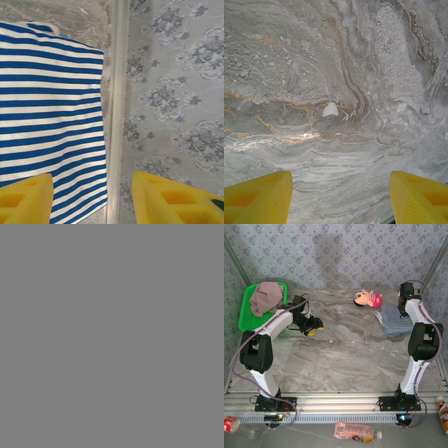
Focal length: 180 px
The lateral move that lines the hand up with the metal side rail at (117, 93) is 1.6 in to the right.
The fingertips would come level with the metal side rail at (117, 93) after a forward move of 7.7 in.
